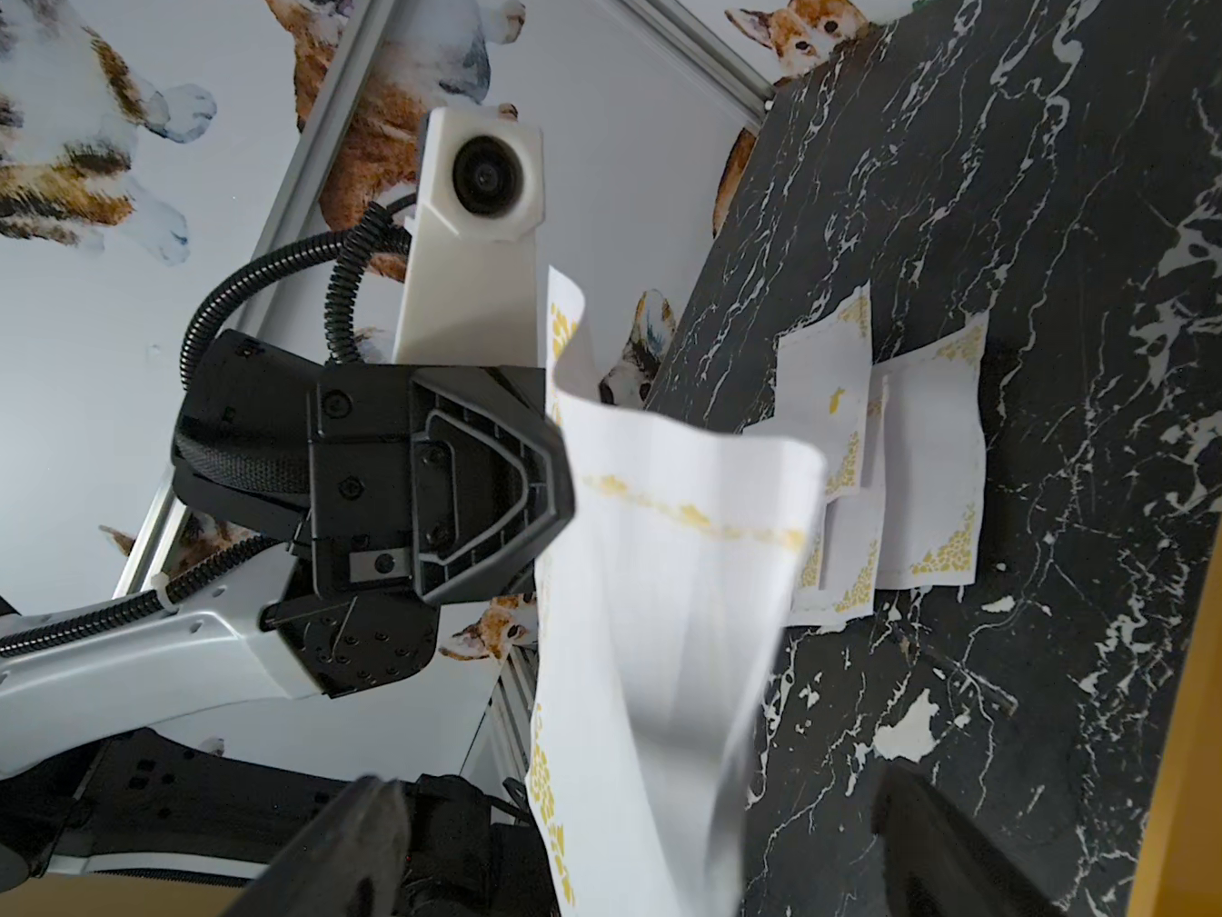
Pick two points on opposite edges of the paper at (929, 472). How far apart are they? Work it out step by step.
True size ≈ 14.2 cm
Endpoints: (928, 585), (931, 343)
Apparent size = √((931 − 928)² + (585 − 343)²) = 242 px
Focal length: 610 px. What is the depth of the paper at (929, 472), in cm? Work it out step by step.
Distance from the camera = focal length × true size ÷ apparent size = 610 × 14.2 ÷ 242 = 35.8 cm
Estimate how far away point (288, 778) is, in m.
0.416
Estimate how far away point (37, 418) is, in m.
0.580
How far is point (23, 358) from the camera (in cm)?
56.8
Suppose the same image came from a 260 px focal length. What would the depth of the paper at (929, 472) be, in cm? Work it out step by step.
Distance from the camera = focal length × true size ÷ apparent size = 260 × 14.2 ÷ 242 = 15.3 cm
